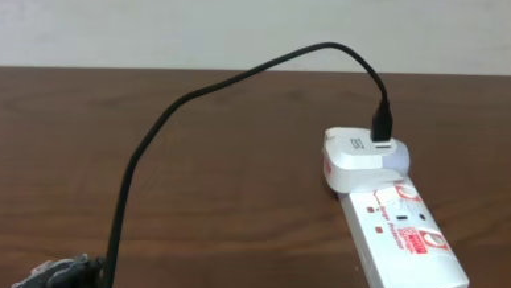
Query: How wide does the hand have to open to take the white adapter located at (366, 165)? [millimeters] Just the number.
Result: 70
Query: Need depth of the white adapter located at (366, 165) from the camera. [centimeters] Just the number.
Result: 34.0
